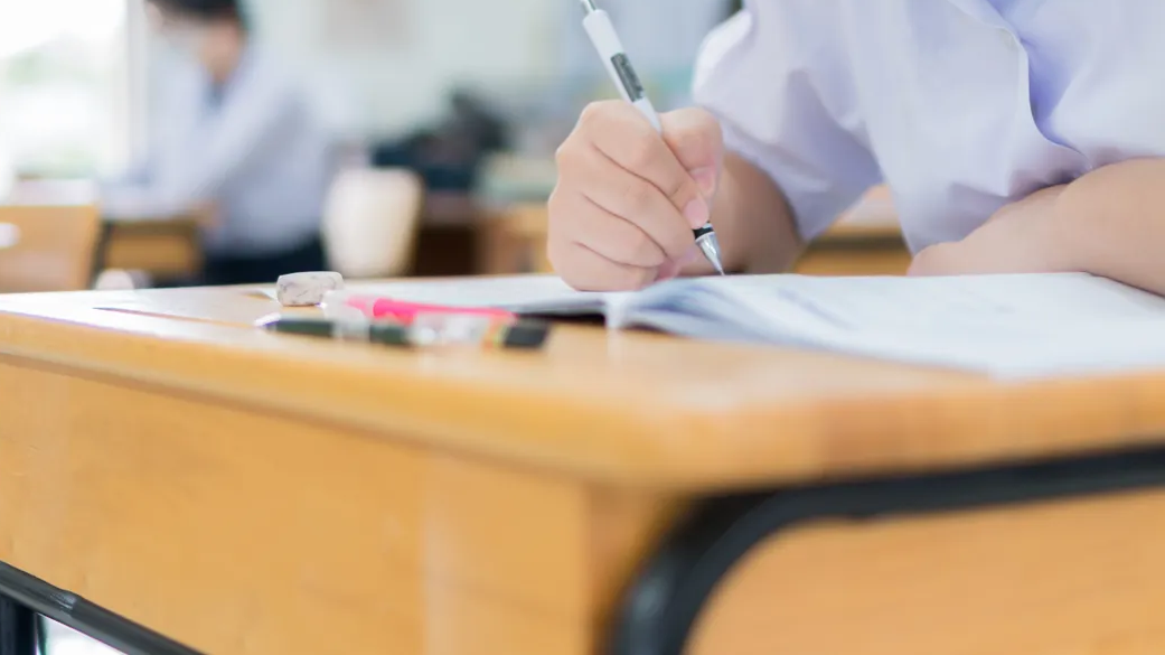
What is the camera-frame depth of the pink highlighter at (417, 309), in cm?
102.9
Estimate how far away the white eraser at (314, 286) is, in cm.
112.5
